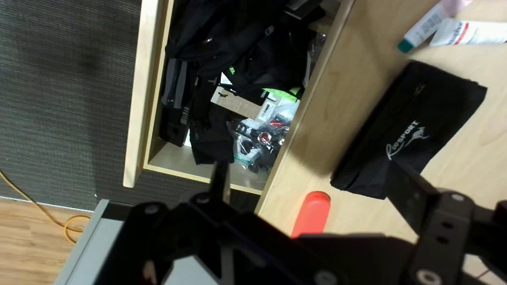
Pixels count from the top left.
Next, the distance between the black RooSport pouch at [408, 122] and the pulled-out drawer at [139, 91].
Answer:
34.7 centimetres
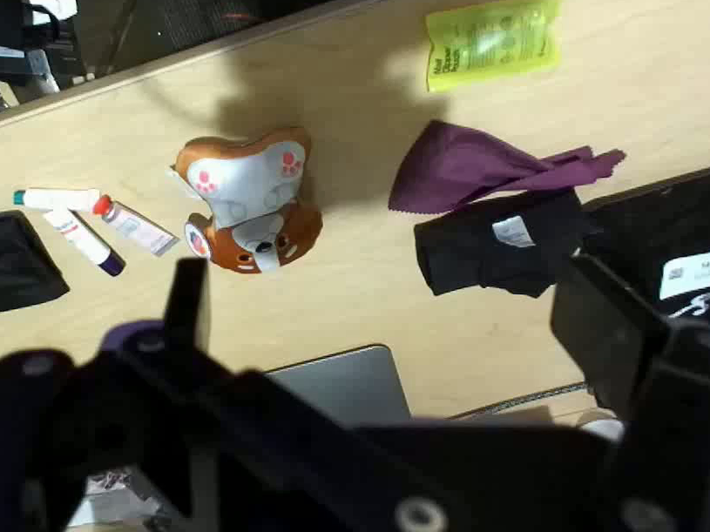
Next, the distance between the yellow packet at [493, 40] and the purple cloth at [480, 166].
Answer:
10.7 centimetres
